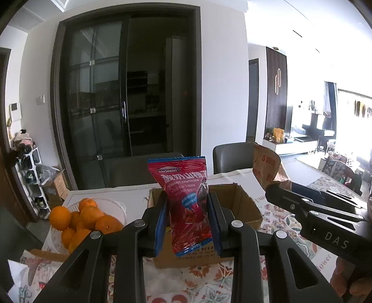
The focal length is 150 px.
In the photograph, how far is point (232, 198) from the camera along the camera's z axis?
0.387 meters

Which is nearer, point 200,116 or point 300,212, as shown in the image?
point 300,212

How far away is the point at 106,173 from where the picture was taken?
4.909ft

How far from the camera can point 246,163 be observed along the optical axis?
2.803 ft

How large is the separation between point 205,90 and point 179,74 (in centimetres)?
36.3

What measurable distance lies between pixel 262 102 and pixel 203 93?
1893mm

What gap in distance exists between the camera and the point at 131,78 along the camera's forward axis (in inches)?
53.47

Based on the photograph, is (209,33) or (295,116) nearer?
(209,33)

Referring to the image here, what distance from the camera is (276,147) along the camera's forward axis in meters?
2.387

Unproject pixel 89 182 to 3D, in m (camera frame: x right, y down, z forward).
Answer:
(-1.137, 0.352, 1.463)

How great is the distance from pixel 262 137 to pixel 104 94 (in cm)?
283.7

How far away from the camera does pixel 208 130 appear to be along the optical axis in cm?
154.4

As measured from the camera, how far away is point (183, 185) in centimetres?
10.7

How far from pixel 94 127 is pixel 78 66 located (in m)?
0.691

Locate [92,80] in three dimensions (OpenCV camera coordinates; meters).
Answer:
(-0.922, -0.709, 1.146)

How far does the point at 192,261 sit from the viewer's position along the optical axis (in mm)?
270

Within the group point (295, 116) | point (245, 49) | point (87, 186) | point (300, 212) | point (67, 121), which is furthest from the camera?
point (295, 116)
